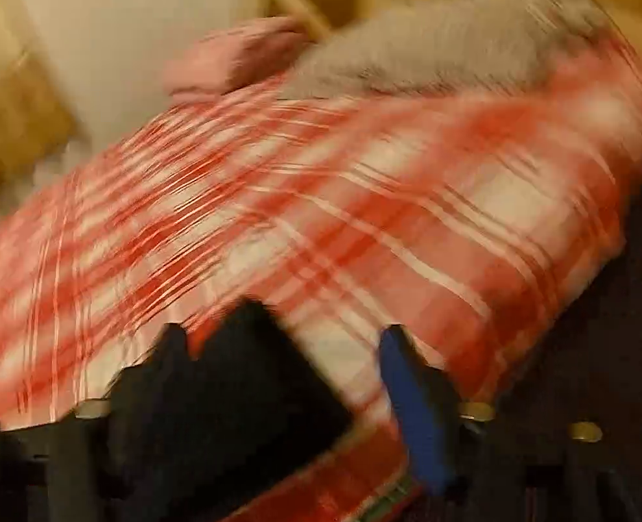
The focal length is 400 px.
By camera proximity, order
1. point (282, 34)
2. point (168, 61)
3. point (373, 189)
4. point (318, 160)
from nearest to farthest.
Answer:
point (373, 189) < point (318, 160) < point (282, 34) < point (168, 61)

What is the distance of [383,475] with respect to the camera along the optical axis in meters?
0.21

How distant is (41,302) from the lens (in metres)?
0.53

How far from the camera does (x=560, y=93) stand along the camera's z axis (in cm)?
41.3

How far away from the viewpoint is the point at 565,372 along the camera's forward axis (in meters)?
0.22

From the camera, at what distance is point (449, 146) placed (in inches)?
16.38

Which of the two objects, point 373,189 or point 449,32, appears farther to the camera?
point 449,32

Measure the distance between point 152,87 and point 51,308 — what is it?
6.857ft

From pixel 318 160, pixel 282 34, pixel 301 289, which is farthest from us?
pixel 282 34

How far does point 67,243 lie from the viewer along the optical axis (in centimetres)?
69.6

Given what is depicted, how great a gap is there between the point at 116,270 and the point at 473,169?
0.49 meters

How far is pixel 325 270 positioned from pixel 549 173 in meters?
0.22

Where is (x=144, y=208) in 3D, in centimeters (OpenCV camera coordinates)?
(-32.6, -9.5, 68.6)

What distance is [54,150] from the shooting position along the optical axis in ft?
6.38

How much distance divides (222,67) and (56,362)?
1.07 meters

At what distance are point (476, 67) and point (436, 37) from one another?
0.382ft

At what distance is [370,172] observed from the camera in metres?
0.45

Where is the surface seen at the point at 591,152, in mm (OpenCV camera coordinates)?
(258, -93, 304)

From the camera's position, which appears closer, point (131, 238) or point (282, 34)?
point (131, 238)

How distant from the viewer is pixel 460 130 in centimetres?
43.4

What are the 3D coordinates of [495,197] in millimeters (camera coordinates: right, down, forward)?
(153, -52, 321)

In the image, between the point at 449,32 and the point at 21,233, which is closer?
the point at 449,32

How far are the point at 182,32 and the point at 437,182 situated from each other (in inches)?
94.01
